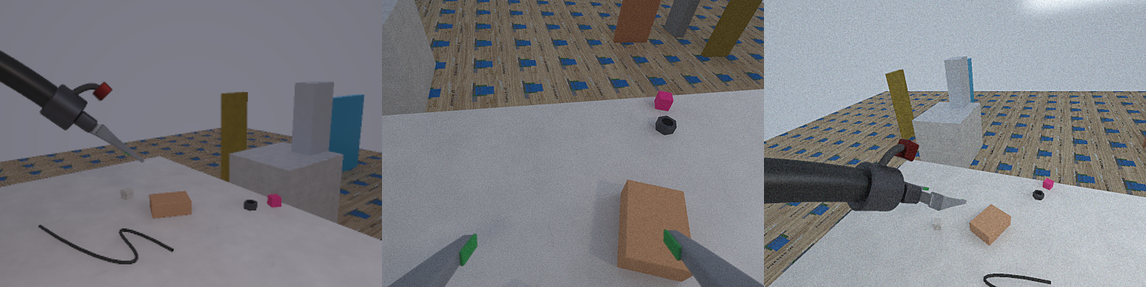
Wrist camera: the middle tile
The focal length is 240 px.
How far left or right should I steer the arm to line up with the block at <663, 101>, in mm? Around 147mm right.
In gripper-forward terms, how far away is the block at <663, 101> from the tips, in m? That'd be 0.247m.
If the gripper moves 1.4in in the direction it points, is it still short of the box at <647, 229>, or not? Yep.
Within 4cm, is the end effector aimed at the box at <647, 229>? Nope.
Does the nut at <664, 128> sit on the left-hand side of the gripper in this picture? Nope.
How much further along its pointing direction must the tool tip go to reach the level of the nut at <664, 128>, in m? Estimated 0.209m.
